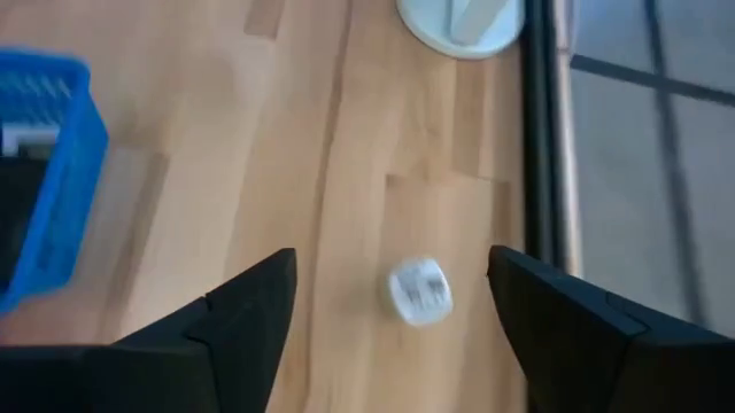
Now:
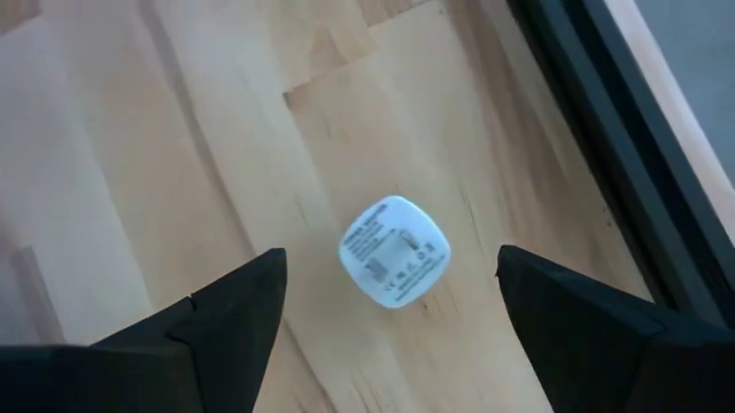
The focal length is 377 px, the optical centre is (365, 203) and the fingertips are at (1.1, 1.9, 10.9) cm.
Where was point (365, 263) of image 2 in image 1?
[407, 289]
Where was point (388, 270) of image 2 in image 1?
[420, 298]
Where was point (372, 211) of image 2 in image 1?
[417, 263]
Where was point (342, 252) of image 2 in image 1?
[392, 279]
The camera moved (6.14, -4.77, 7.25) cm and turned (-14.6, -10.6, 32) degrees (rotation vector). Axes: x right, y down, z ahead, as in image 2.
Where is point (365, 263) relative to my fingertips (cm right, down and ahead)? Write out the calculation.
In image 1: (407, 289)
Lens distortion: small
Corrected for the turn = (407, 289) rotated by (14.6, 10.6, -32) degrees = (490, 142)
Disparity in x = 490 - 365 = 125 px
Pixels from centre = 490 - 365 = 125 px
Depth = (focal length * move right - pixels from centre * move ahead) / disparity = (377 * 6.14 - 125 * 7.25) / 125 = (2314.78 - 906.25) / 125 = 1408.53 / 125 = 11.3 cm
Right of the camera = (x - centre x) * depth / focal length = (365 - 365) * 11.3 / 377 = 0.0 cm
Down from the camera = (y - centre y) * depth / focal length = (263 - 203) * 11.3 / 377 = 1.8 cm
Offset = (right, down, depth) - fingertips = (0.0, 1.8, 11.3) - (1.1, 1.9, 10.9) = (-1.1, -0.1, 0.4) cm
Between the fingers? yes
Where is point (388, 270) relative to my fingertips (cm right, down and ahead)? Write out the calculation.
In image 1: (420, 298)
Lens distortion: small
Corrected for the turn = (420, 298) rotated by (14.6, 10.6, -32) degrees = (507, 143)
Disparity in y = 143 - 270 = -127 px
Pixels from centre = 143 - 203 = -60 px
Depth = (focal length * move down - pixels from centre * move ahead) / disparity = (377 * (-4.77) - (-60) * 7.25) / (-127) = (-1798.29 - (-435)) / (-127) = -1363.29 / (-127) = 10.7 cm
Right of the camera = (x - centre x) * depth / focal length = (388 - 365) * 10.7 / 377 = 0.7 cm
Down from the camera = (y - centre y) * depth / focal length = (270 - 203) * 10.7 / 377 = 1.9 cm
Offset = (right, down, depth) - fingertips = (0.7, 1.9, 10.7) - (1.1, 1.9, 10.9) = (-0.4, 0.0, -0.2) cm
Between the fingers? yes
